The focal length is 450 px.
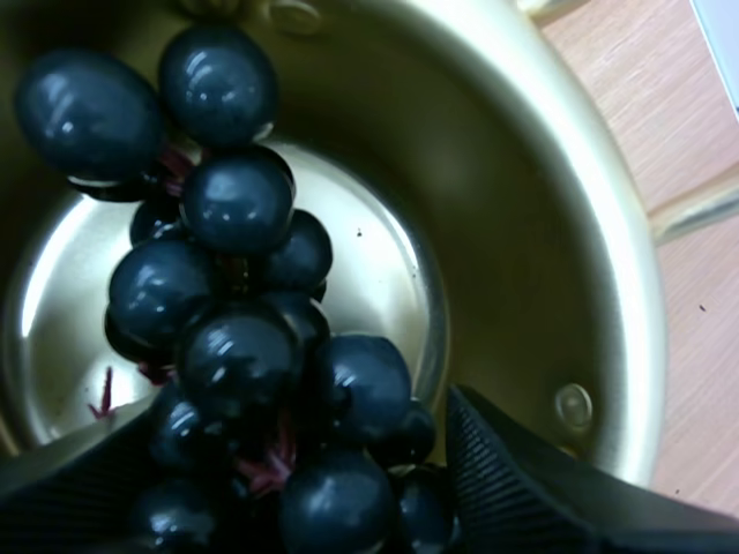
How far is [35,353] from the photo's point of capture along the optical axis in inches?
4.99

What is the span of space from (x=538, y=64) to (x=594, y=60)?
112 mm

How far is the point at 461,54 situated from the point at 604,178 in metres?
0.033

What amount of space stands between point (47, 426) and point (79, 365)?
0.019 metres

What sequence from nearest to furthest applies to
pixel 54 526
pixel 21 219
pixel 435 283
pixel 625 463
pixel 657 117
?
pixel 54 526 → pixel 625 463 → pixel 21 219 → pixel 435 283 → pixel 657 117

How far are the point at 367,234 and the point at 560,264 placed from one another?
0.221ft

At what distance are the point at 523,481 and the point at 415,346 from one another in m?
0.087

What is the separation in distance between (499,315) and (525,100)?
0.063 m

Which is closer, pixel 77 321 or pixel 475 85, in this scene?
pixel 475 85

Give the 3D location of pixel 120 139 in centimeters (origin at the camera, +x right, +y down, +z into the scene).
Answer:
(-4.2, -2.4, 7.3)

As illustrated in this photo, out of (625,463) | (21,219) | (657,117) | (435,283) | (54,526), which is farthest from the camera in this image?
(657,117)

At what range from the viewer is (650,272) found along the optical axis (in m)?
0.082

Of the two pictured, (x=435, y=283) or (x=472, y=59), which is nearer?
(x=472, y=59)

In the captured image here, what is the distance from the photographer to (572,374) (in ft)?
0.325

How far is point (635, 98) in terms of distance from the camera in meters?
0.167

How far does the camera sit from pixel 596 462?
3.65 inches

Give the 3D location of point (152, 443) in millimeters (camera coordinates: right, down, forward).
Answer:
(-44, 33, 90)

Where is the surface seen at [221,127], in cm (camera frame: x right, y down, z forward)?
(-2.6, -2.7, 7.8)

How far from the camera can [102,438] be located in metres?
0.080

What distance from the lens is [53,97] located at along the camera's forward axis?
0.068 metres

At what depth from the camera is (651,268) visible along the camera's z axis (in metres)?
0.082

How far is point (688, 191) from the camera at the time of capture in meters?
0.179
